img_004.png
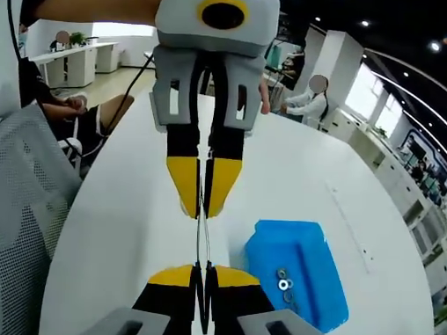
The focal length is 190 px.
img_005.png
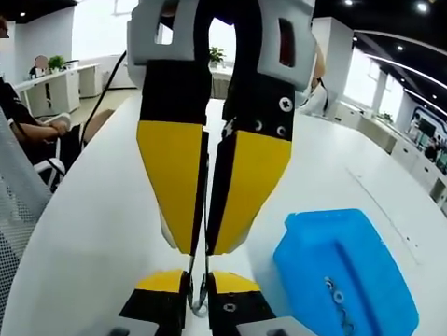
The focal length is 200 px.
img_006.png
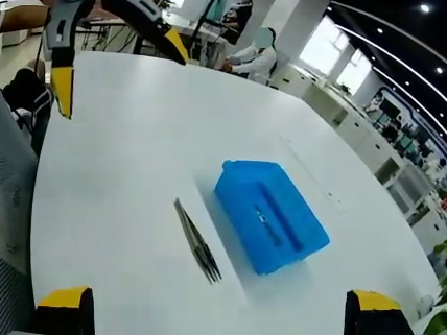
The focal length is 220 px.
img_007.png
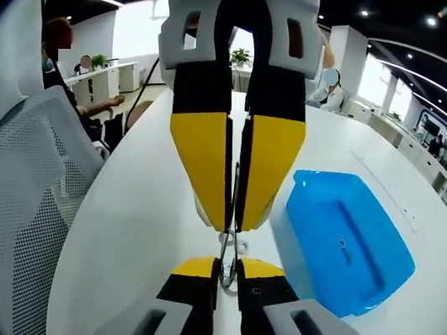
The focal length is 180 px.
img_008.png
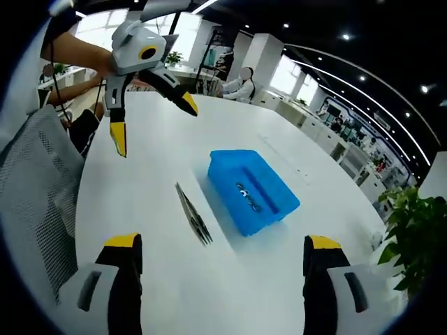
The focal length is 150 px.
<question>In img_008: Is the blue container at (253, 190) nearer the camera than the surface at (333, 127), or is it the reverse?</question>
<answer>blue container at (253, 190)</answer>
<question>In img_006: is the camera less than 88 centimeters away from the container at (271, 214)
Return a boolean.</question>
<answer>True</answer>
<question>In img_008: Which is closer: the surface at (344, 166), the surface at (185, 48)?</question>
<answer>surface at (344, 166)</answer>
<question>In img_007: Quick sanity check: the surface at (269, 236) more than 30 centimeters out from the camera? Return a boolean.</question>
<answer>False</answer>
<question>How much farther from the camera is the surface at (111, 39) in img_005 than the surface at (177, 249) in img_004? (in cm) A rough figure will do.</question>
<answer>295</answer>
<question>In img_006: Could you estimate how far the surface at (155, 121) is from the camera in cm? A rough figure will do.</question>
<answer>42</answer>
